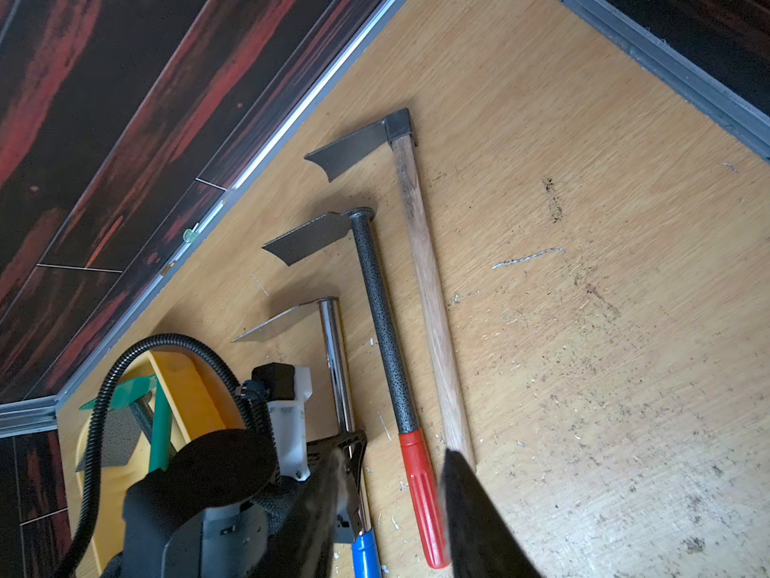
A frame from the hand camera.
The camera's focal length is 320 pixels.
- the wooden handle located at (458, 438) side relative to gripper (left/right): Right.
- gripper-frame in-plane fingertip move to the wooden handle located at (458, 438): Right by 7.1 cm, then down by 17.2 cm.
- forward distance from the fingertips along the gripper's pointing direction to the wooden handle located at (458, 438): 15.4 cm.
